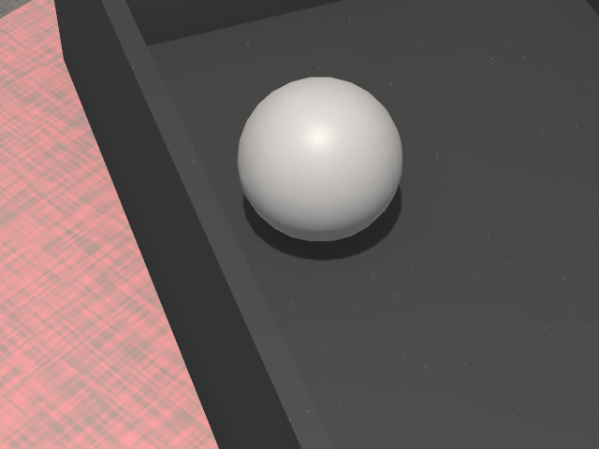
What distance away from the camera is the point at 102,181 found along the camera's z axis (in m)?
0.612

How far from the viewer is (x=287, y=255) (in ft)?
1.896

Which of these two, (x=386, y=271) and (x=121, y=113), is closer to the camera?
(x=121, y=113)

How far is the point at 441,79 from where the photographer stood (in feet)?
2.142

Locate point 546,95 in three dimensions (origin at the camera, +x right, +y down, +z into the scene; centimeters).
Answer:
(11.3, -5.9, 64.5)

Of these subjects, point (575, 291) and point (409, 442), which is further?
point (575, 291)

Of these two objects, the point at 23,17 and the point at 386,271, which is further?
the point at 23,17

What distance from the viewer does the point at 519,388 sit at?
531 millimetres

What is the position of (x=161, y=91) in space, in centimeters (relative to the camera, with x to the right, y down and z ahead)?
(-4.6, -4.5, 47.1)

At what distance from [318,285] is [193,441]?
0.286 feet

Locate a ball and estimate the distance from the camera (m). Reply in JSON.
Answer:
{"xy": [320, 159], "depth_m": 0.536}

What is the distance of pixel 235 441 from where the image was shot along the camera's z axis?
47.6 centimetres

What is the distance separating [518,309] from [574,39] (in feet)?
0.569

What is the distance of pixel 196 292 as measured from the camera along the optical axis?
47.3cm

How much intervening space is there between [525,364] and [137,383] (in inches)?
5.87

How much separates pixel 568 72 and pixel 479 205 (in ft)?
0.326

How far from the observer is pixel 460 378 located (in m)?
0.535

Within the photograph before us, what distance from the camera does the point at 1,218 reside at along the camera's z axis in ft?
1.957
